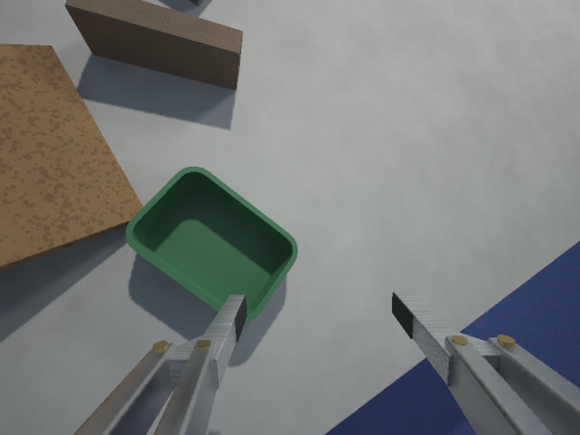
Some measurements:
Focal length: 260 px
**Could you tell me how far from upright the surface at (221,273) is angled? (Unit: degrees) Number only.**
90

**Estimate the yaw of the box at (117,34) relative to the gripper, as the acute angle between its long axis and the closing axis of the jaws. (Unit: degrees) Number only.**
6

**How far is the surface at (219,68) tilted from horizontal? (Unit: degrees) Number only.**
90

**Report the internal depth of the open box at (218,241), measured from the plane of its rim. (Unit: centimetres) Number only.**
3

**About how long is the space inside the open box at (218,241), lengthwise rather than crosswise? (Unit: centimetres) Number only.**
10

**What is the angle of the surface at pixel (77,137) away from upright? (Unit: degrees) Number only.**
70

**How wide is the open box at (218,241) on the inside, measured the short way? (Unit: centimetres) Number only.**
7

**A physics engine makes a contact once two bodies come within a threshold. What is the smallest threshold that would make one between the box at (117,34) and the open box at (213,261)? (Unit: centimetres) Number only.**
10

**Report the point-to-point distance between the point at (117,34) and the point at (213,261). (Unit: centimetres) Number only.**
19

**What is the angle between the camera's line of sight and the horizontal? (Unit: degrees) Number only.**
71

